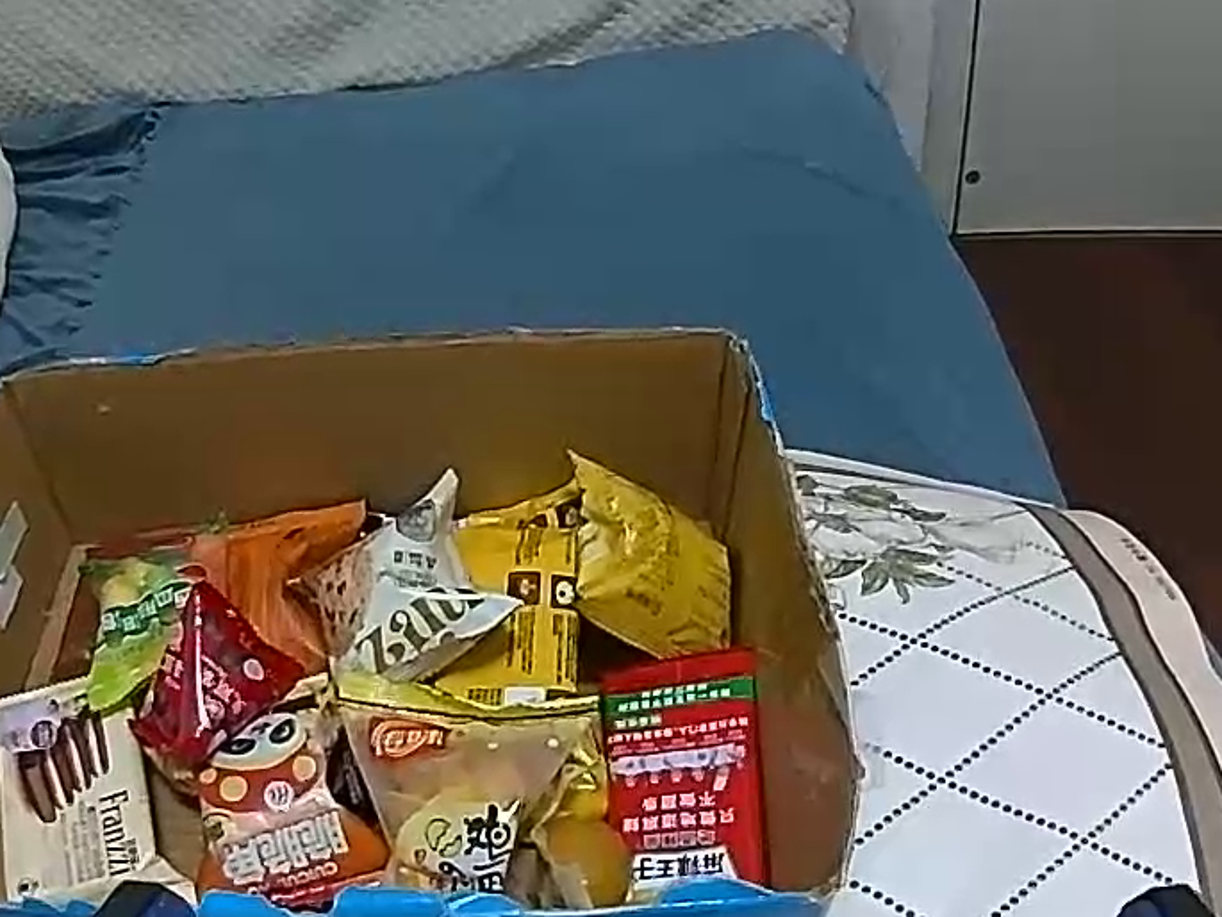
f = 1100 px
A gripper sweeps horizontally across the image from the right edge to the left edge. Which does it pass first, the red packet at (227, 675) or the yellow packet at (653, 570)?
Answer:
the yellow packet
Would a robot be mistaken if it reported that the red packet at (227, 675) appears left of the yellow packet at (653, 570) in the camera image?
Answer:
no
